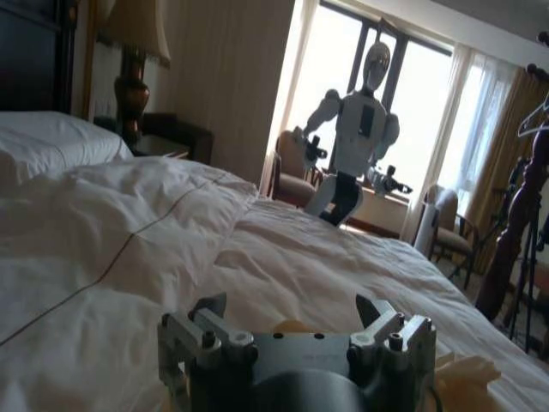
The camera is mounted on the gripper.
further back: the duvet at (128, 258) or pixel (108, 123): Pixel (108, 123).
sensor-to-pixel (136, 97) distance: 1.84 m.
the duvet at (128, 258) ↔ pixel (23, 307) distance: 0.18 m.
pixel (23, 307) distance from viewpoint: 0.42 m.
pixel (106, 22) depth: 1.70 m.
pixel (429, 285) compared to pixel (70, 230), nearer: Pixel (70, 230).
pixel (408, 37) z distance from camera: 4.34 m.
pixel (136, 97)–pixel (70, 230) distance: 1.46 m.
